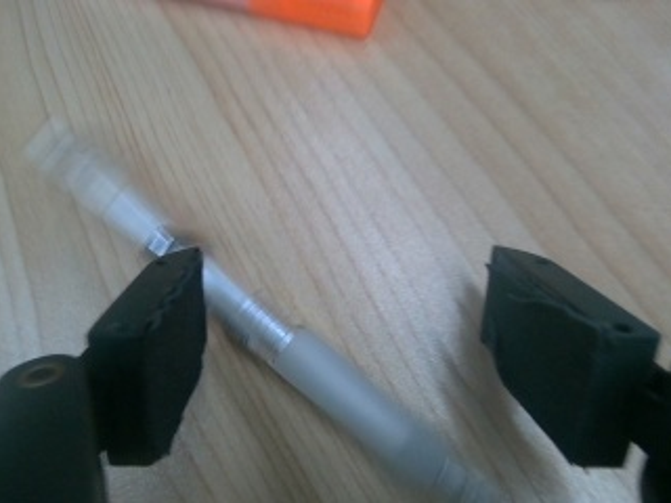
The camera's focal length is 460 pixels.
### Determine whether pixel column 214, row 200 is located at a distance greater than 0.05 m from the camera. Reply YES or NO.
YES

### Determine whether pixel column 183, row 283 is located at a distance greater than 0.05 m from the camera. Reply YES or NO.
YES

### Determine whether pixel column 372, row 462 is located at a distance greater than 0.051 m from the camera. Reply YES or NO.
YES

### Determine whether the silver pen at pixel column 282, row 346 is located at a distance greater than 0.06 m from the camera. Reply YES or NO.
YES

